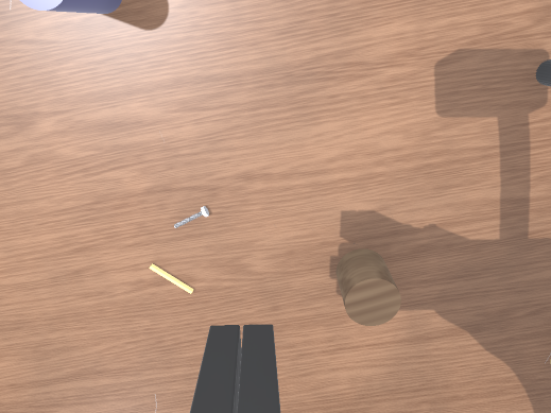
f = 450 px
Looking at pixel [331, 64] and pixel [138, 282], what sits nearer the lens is pixel [331, 64].
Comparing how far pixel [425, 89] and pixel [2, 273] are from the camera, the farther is pixel [2, 273].
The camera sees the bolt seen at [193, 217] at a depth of 12.0 inches.
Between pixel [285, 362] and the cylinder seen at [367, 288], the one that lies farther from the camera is pixel [285, 362].
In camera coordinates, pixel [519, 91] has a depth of 11.1 inches.
